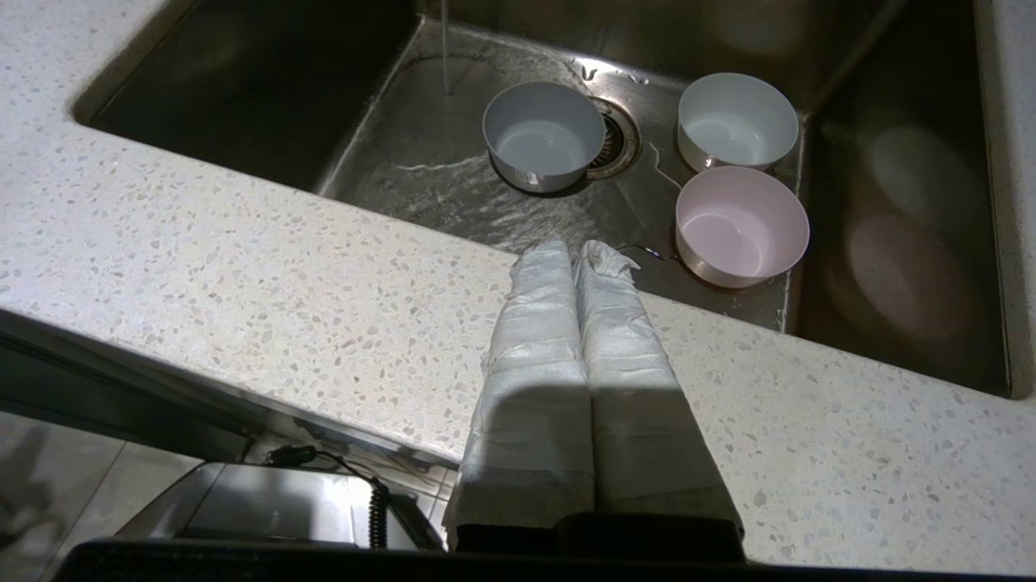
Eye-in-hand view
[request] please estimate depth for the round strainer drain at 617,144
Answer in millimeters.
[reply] About 563 mm.
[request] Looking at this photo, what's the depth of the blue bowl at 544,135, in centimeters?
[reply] Its depth is about 55 cm.
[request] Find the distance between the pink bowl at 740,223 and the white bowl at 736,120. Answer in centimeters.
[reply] About 14 cm.
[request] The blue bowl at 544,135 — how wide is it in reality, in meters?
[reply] Roughly 0.12 m.
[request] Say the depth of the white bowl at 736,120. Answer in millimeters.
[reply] Around 565 mm.
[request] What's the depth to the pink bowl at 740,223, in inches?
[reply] Close to 20 in.
